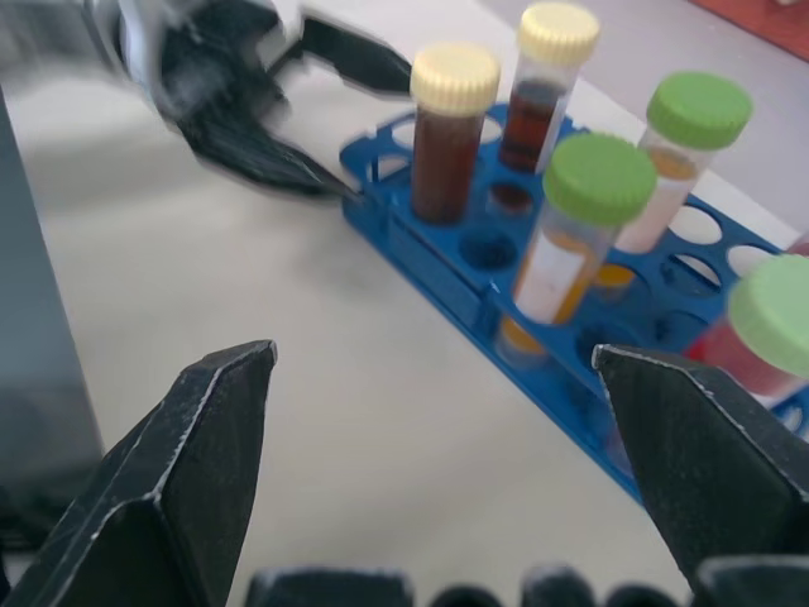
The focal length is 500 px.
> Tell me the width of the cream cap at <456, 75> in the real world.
3.4 centimeters
